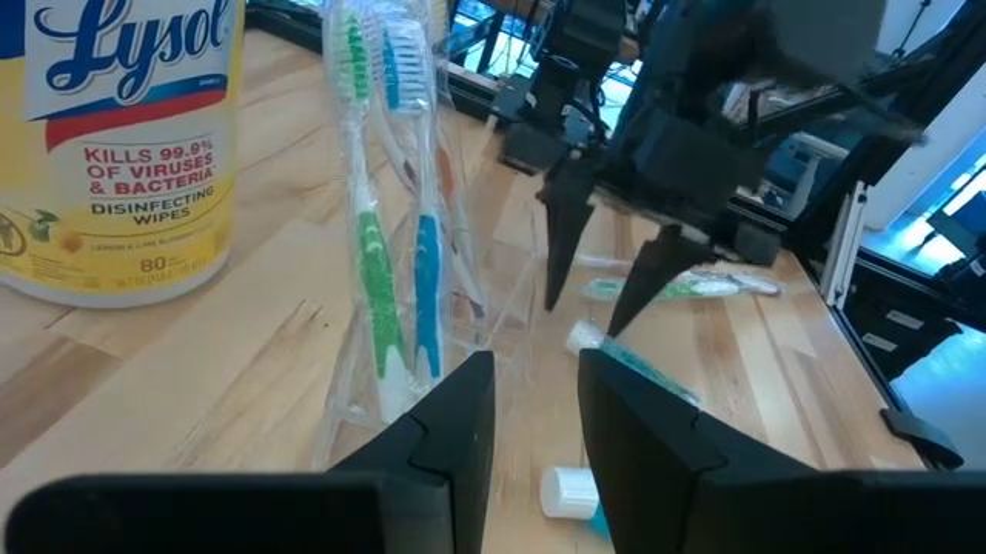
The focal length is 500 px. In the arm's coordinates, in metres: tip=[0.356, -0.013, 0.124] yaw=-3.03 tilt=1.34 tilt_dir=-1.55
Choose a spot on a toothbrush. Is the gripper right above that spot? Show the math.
Toothbrush: pixel (350, 77)
Going straight down, the gripper lands: below the picture
Gap right in the picture ≈ -0.068 m
Gap up in the picture ≈ 0.086 m
Picture right, in the arm's axes = (cos(yaw), sin(yaw)) = (cos(-3.03), sin(-3.03)) = (-0.994, -0.111)
Picture up, in the arm's axes = (-sin(yaw), cos(yaw)) = (0.111, -0.994)
Move = gap right * picture right + gap up * picture up = -0.068 * (-0.994, -0.111) + 0.086 * (0.111, -0.994) = (0.077, -0.078) m
Target = tip + move = (0.356, -0.013) + (0.077, -0.078) = (0.433, -0.091) m
Distance to move = sqrt(0.077^2 + (-0.078)^2) = 0.110 m
Lined up (within 0.02 m)? 0.110 >= 0.02, so no
